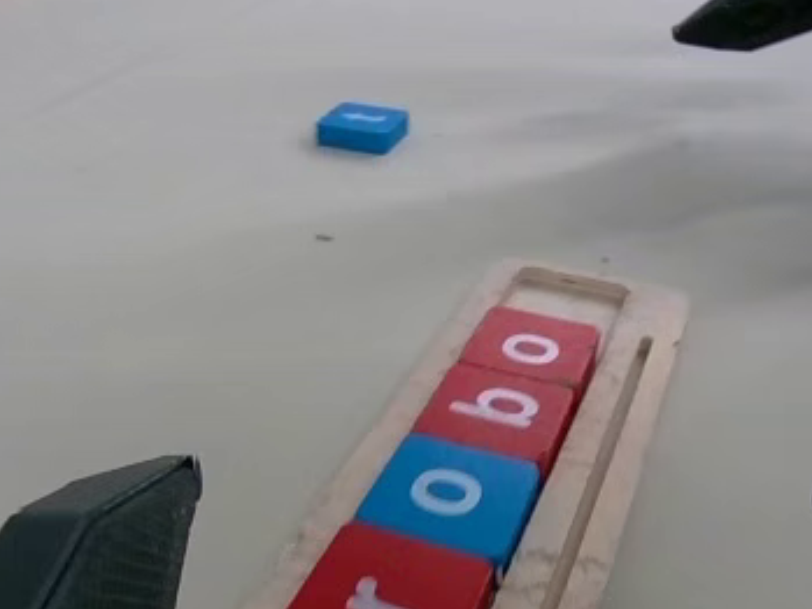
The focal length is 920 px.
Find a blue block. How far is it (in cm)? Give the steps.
Pixel: (454, 496)
Edges: (384, 470), (527, 519)
Size in pixels = sqrt((527 - 384)**2 + (519 - 470)**2) = 151 px
Physical size ~ 3.0 cm
Depth = focal length * physical size / size in pixels = 920 * 3.0 / 151 = 18.3 cm
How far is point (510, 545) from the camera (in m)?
0.165
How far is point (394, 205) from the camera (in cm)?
30.8
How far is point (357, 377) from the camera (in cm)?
22.8
